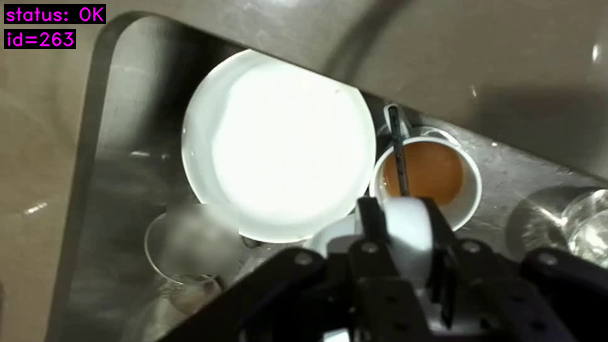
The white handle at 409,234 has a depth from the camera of 142 mm.
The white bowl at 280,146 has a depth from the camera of 402 mm.
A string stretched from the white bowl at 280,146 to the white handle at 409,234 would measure 268 mm.
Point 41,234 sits 313 mm from the camera.
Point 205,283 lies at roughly 487 mm from the camera.
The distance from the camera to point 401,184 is 375 mm.
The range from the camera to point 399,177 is 374 mm.
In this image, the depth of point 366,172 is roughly 381 mm.
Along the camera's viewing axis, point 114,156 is 354 mm out.
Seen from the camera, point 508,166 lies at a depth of 429 mm.
